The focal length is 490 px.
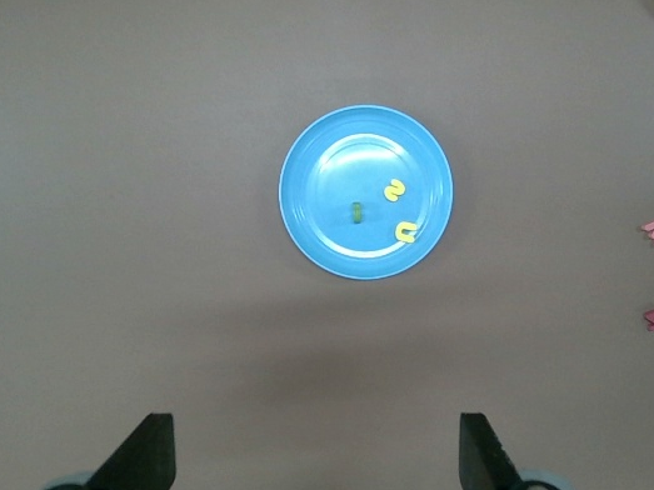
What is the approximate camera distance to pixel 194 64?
0.561 meters

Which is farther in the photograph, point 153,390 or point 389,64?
point 153,390

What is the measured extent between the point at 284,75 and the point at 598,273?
1.472ft

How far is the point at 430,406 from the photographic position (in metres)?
0.605

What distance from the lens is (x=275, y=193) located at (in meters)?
0.577

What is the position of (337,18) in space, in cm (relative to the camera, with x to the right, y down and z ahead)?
(1.2, -26.1, 55.2)

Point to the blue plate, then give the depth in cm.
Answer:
(320, 159), 56.4 cm

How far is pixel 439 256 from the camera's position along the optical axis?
1.912 feet

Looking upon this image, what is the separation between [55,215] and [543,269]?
1.936 ft

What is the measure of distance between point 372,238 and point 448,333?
15.3cm

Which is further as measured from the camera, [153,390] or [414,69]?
[153,390]

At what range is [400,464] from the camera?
2.016 feet

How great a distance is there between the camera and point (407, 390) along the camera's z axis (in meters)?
0.603

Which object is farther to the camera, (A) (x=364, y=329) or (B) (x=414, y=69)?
(A) (x=364, y=329)

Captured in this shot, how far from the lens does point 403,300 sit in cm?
59.0

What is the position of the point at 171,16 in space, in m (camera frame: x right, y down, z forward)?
(-0.177, -0.261, 0.556)

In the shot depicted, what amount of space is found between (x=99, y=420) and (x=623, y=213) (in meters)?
0.696

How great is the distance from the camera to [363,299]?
590 mm
